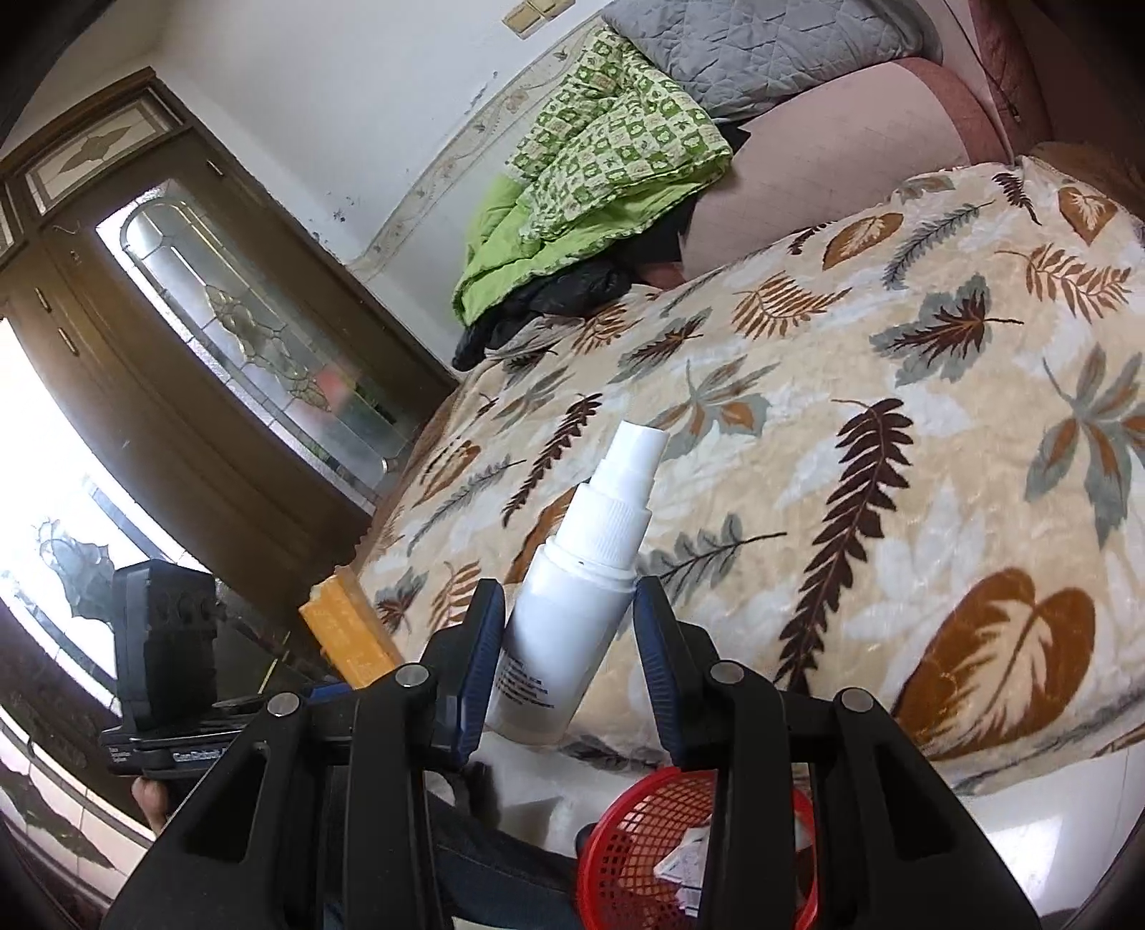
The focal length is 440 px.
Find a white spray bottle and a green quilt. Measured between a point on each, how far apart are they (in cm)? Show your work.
White spray bottle: pixel (574, 595), depth ≈ 10.8 cm
Green quilt: pixel (617, 147), depth ≈ 62.9 cm
Gap in the image plane ≈ 63.0 cm
Depth gap = 62.9 - 10.8 = 52.1 cm
Total distance = √(gap in the image plane² + depth gap²) = √(63.0² + 52.1²) = 81.8 cm
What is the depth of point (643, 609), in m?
0.113
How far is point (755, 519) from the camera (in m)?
0.291
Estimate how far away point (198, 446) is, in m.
0.852
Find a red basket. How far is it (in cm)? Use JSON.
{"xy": [645, 821], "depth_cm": 30.9}
